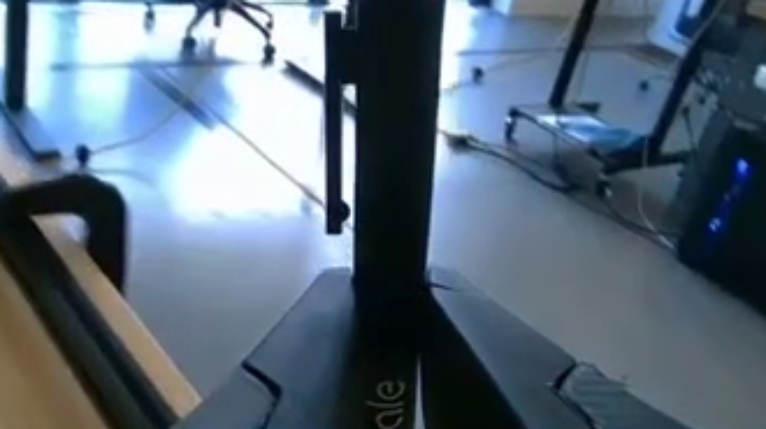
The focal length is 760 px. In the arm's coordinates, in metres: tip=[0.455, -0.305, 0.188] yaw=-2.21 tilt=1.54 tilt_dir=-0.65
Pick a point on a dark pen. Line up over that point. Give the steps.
Dark pen: at (393, 103)
Spot straight below the gripper: (392, 302)
Offset right in the image: about -0.008 m
Offset up in the image: about -0.006 m (measured parallel to the ground, though from here the point appears above the landing spot)
Image right, in the arm's axes = (cos(yaw), sin(yaw)) = (cos(-2.21), sin(-2.21)) = (-0.597, -0.803)
Image up, in the arm's axes = (-sin(yaw), cos(yaw)) = (0.803, -0.597)
Move = offset right * image right + offset up * image up = -0.008 * (-0.597, -0.803) + (-0.006) * (0.803, -0.597) = (0.000, 0.010) m
New position = tip + move = (0.455, -0.305) + (0.000, 0.010) = (0.455, -0.295) m
Distance to move = sqrt(0.000^2 + 0.010^2) = 0.010 m
Already lined up (within 0.02 m)? 0.010 < 0.02, so yes
